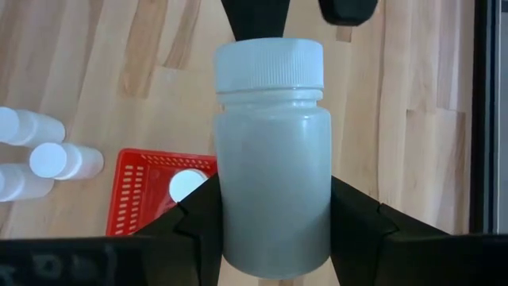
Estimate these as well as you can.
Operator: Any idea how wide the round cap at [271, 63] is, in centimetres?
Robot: 1.4cm
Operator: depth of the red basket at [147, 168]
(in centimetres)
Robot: 31.9cm
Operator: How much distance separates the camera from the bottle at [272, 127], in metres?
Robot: 0.076m
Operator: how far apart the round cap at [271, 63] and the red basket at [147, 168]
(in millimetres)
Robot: 285mm
